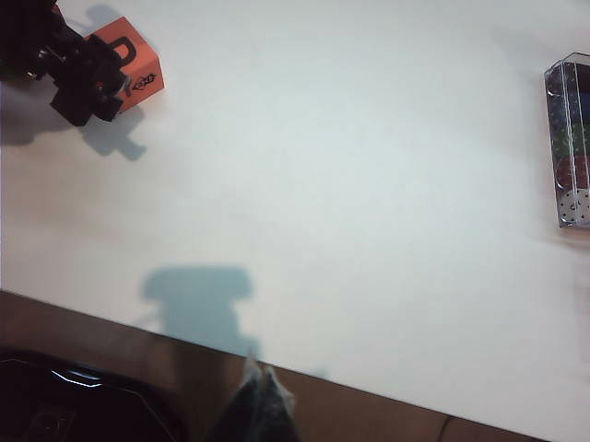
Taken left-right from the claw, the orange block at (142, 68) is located 13.7 cm left.
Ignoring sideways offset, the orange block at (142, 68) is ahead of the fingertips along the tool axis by 32.2 cm.
